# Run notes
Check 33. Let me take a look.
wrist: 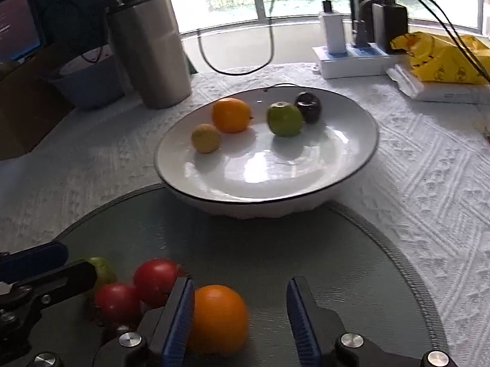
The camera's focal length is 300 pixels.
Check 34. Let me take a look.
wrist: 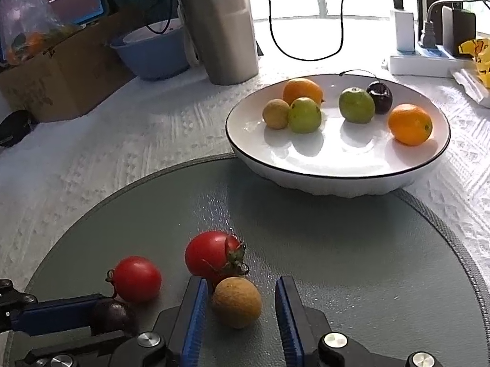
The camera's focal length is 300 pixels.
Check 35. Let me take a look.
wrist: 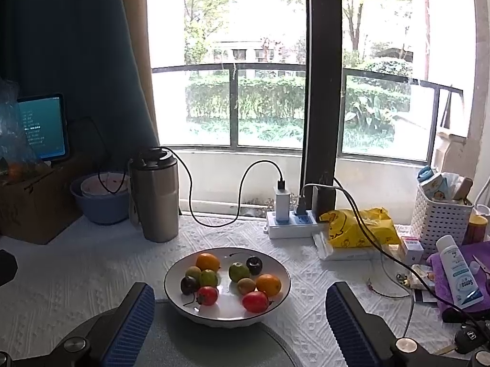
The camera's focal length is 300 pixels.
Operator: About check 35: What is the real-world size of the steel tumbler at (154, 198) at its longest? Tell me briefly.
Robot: The longest visible dimension of the steel tumbler at (154, 198) is 18.0 cm.
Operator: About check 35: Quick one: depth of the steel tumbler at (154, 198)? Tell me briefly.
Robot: Along the camera's viewing axis, the steel tumbler at (154, 198) is 51.6 cm out.
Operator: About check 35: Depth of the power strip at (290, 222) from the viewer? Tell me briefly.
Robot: The estimated depth of the power strip at (290, 222) from the camera is 57.2 cm.
